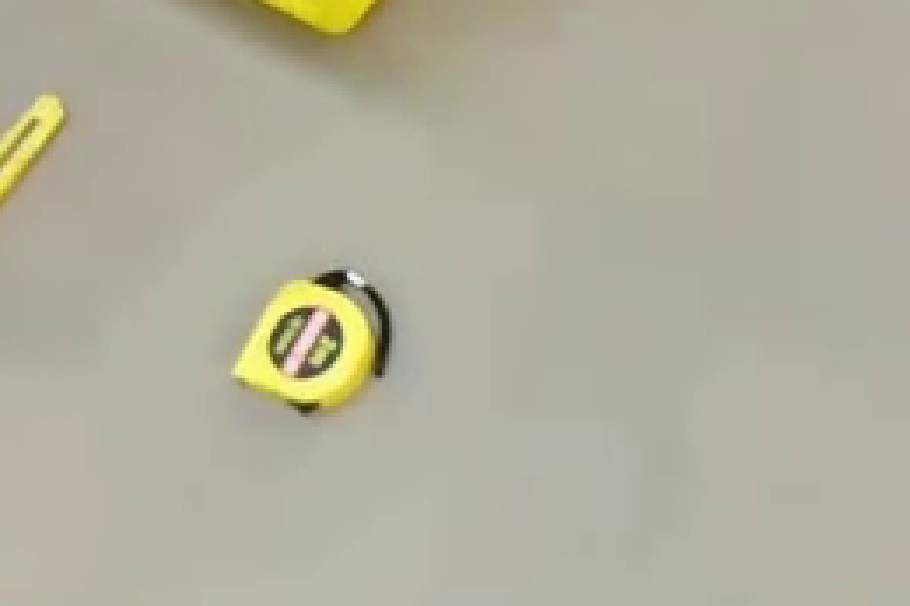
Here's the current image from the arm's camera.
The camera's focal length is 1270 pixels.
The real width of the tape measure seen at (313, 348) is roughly 6.4 cm.
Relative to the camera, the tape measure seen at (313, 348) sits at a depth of 61.7 cm.
